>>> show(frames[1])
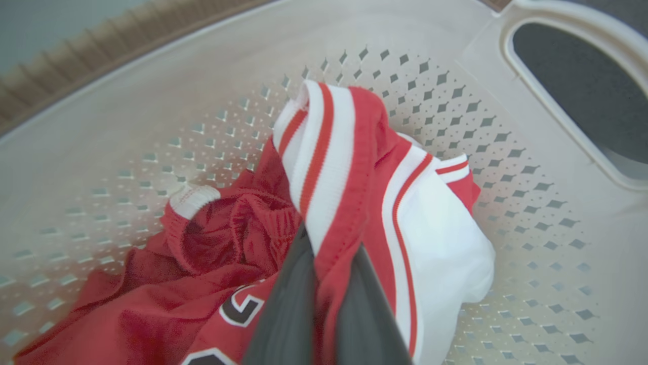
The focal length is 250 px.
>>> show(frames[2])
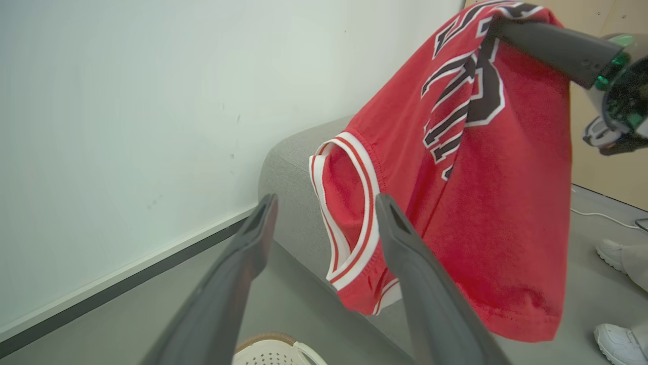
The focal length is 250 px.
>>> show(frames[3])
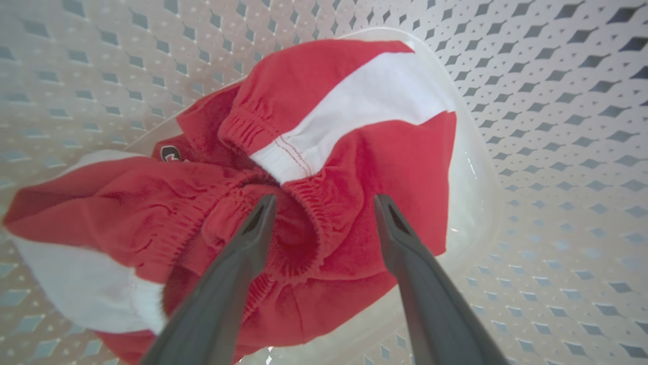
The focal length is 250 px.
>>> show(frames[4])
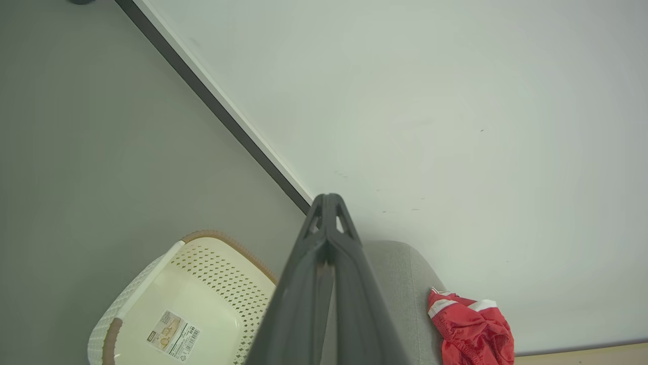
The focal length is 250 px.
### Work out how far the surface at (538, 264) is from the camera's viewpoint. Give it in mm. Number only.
822

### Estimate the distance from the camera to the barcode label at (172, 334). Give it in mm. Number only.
415

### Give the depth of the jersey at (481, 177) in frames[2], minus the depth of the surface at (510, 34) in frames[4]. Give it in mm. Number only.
-273

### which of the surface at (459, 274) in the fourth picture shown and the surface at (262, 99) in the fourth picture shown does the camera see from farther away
surface at (459, 274) in the fourth picture shown

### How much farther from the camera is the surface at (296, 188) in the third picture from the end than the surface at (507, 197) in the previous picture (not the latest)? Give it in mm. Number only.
321

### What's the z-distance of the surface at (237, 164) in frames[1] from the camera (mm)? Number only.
167

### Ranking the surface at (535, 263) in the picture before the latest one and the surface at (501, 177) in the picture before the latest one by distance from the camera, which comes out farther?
surface at (501, 177) in the picture before the latest one

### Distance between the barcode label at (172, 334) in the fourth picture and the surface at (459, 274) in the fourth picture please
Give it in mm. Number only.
924

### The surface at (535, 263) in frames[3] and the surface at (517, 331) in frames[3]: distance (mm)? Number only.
40

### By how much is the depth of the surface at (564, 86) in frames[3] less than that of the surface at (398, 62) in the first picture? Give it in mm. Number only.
36

